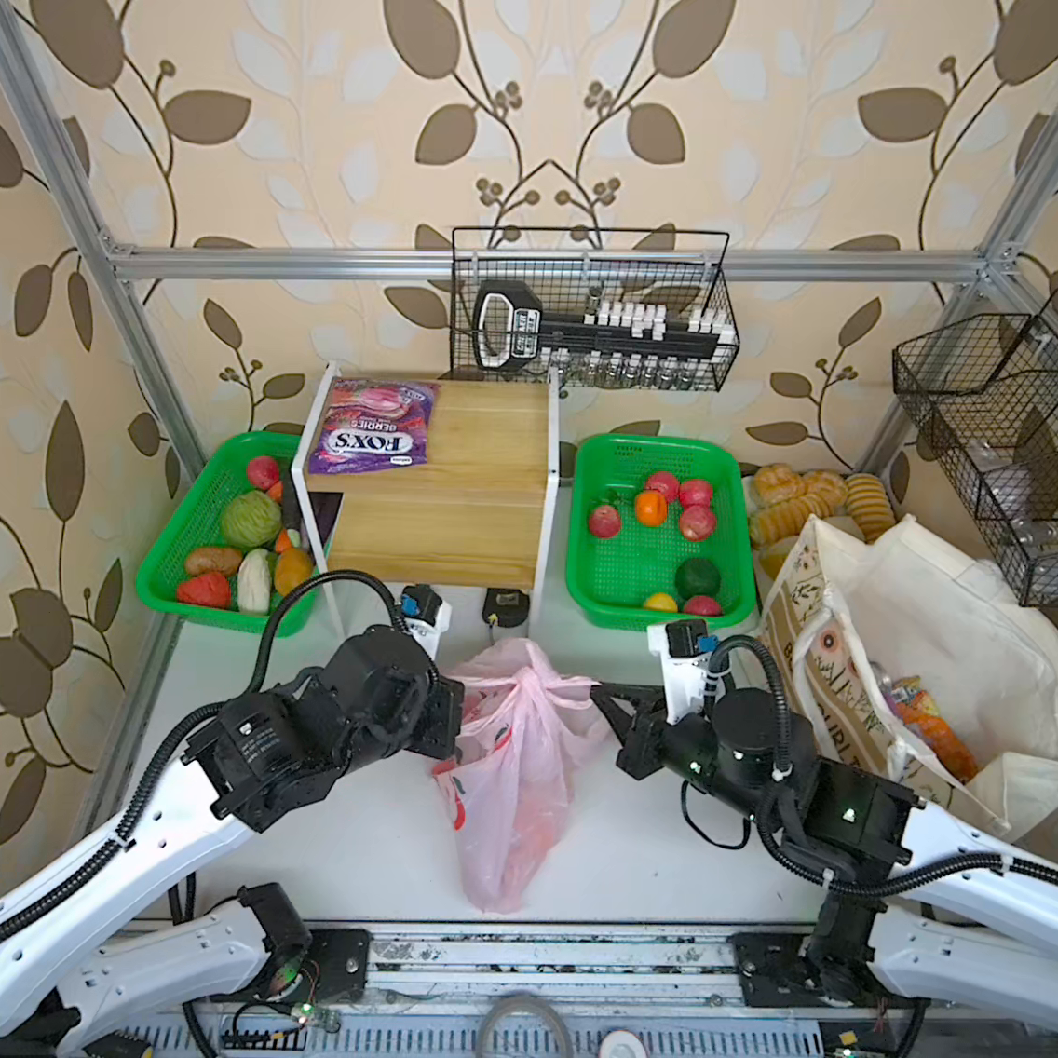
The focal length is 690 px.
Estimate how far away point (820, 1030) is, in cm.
71.7
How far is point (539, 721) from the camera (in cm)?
68.4
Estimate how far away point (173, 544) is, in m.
1.041
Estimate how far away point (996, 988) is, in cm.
54.8
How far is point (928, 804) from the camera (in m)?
0.520
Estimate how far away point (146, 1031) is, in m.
0.719
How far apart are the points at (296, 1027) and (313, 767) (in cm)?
43.3
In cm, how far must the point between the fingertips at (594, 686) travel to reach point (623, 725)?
5.0
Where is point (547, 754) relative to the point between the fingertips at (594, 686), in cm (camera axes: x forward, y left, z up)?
-1.7, 5.0, -6.5
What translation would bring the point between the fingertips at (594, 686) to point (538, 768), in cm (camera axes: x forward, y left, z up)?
-0.6, 5.8, -8.3
